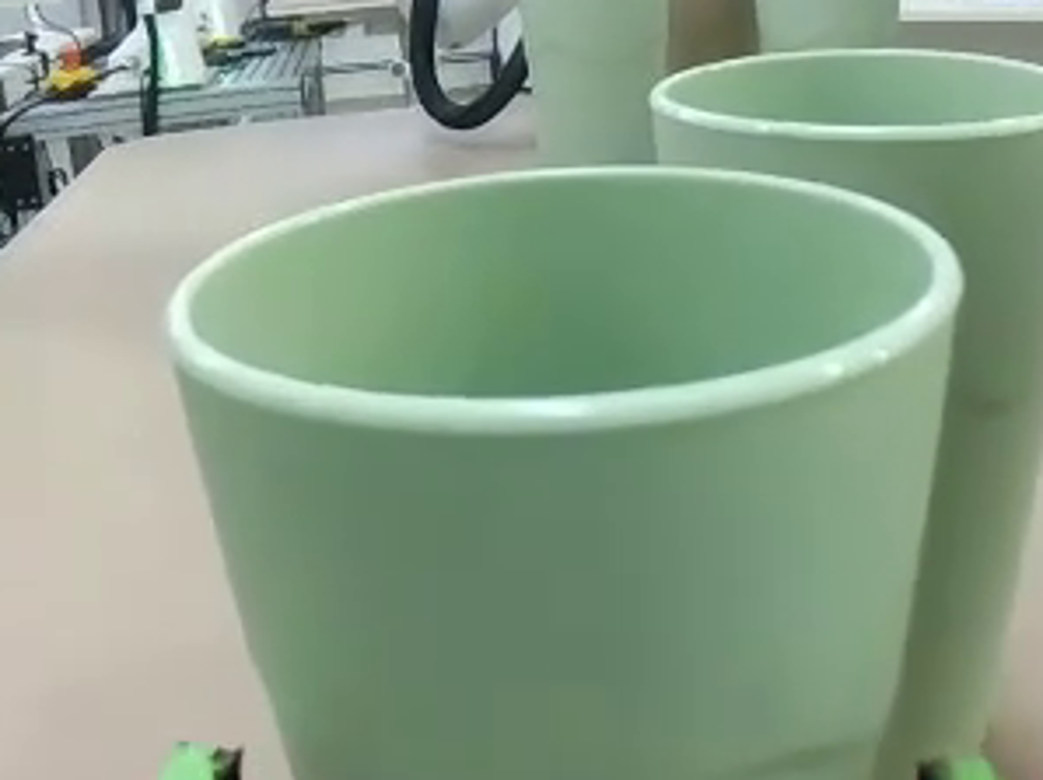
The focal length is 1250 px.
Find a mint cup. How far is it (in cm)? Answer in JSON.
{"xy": [568, 445], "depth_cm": 10.2}
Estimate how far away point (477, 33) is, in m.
1.024
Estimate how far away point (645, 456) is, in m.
0.103
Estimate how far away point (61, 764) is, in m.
0.320
